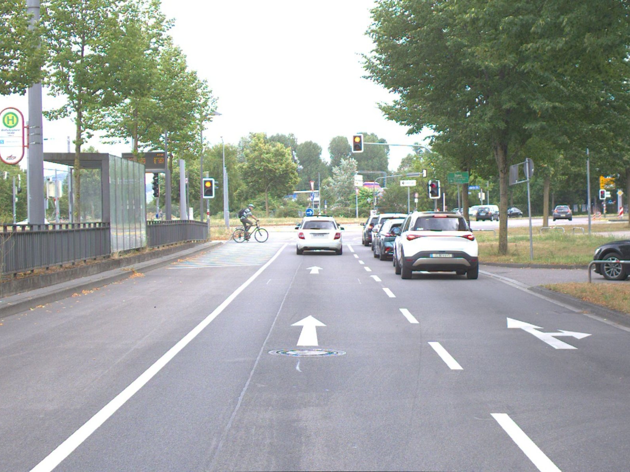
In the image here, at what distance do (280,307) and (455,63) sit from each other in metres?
24.8

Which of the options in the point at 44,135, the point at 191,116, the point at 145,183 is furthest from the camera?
the point at 191,116

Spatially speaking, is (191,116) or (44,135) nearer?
(44,135)

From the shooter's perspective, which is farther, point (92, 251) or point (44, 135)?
point (92, 251)

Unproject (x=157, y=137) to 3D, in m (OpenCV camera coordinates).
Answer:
(-5.14, -3.21, 44.06)

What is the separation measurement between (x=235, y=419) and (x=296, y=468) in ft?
6.30

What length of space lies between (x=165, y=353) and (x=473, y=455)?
686 cm

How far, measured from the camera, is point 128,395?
37.4ft

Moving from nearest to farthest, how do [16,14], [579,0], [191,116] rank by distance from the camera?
[579,0] < [16,14] < [191,116]

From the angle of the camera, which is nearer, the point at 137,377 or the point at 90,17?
the point at 137,377

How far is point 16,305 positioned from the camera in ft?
67.2

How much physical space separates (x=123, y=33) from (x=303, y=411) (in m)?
23.1

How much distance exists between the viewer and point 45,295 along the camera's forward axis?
23.2 meters

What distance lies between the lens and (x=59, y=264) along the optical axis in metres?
26.9

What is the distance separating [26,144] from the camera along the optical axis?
28.4 metres

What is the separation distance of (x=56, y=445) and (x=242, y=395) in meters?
2.62

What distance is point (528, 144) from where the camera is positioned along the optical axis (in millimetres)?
42456

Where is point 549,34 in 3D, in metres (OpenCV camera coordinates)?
(3.73, -3.19, 21.36)

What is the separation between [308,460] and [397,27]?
34.3 m

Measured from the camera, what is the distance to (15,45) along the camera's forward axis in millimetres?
23882

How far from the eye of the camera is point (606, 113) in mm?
42299

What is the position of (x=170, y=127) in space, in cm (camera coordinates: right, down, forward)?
(-478, -358, 4474)

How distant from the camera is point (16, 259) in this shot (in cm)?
2311
